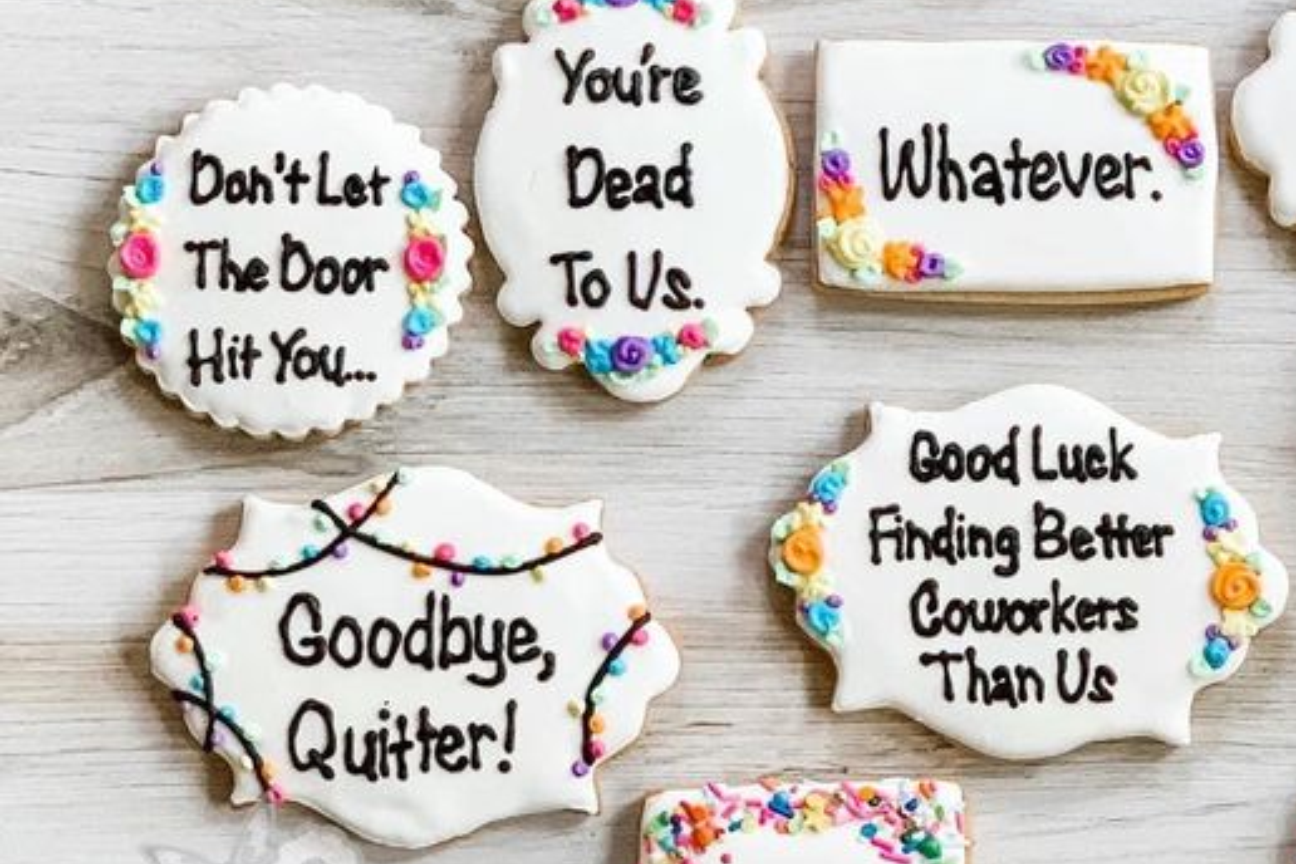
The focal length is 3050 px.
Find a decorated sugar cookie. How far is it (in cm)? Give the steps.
Pixel: (413, 654)
Endpoints: (151, 654), (679, 659)
Size in the image = sqrt((679 - 151)**2 + (659 - 654)**2) = 528 px
Physical size ~ 10.9 cm
Distance = focal length * physical size / size in the image = 3050 * 10.9 / 528 = 63.0 cm
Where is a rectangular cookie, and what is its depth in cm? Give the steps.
Pixel: (1013, 167)
Endpoints: (817, 162), (1214, 177)
Size in the image = sqrt((1214 - 817)**2 + (177 - 162)**2) = 397 px
Physical size ~ 8.3 cm
Distance = focal length * physical size / size in the image = 3050 * 8.3 / 397 = 63.8 cm
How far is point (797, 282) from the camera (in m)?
0.646
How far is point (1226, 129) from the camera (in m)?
0.648
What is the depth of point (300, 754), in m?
0.632
